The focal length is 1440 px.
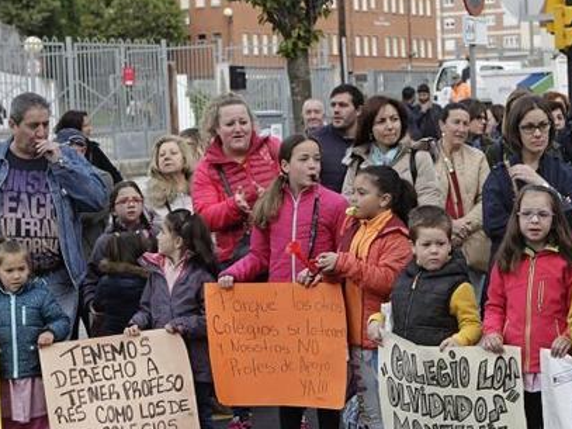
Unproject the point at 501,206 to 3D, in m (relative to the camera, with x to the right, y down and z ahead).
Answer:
(1.14, -0.04, 7.60)

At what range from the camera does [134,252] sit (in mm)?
8642

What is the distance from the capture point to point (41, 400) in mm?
7671

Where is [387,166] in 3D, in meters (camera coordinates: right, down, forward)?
(0.52, -0.24, 7.38)

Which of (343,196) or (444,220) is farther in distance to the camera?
(343,196)

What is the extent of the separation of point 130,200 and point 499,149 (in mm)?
2313

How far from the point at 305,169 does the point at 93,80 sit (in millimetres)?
20356

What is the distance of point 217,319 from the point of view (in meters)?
7.59

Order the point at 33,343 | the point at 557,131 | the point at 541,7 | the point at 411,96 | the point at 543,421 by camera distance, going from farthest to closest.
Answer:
1. the point at 411,96
2. the point at 541,7
3. the point at 557,131
4. the point at 33,343
5. the point at 543,421

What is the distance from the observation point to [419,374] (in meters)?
6.68

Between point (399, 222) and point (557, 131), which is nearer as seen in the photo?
point (399, 222)

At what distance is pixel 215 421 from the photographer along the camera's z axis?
9.51m

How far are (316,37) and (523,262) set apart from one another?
12.9 meters

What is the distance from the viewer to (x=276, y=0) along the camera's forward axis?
1841 centimetres

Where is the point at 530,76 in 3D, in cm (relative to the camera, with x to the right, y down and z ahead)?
(579, -326, 3413)

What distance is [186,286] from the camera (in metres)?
7.74

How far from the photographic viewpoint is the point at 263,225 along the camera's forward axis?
24.8ft

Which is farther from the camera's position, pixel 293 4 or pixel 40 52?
pixel 40 52

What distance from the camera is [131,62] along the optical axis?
27.8m

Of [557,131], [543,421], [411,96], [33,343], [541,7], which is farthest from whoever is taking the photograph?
[411,96]

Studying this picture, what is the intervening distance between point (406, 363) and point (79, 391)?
1904mm

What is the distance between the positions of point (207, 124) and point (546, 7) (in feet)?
38.1

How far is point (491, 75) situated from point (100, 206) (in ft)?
91.6
